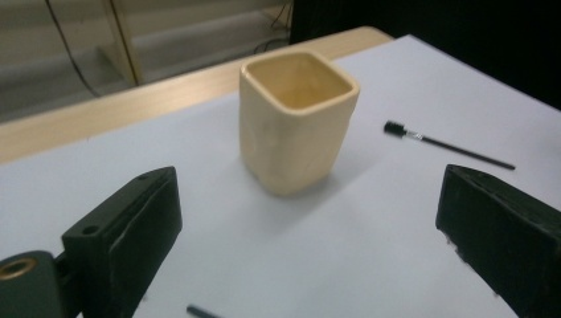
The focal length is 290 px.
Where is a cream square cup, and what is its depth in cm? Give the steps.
Location: (298, 93)
Opposite edges: (299, 51), (299, 190)
Size in the image = 190 - 51 = 139 px
Physical size ~ 13.2 cm
Distance from the camera = focal length * physical size / size in the image = 290 * 13.2 / 139 = 27.5 cm
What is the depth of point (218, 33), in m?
1.775
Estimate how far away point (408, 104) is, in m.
0.423
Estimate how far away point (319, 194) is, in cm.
29.5
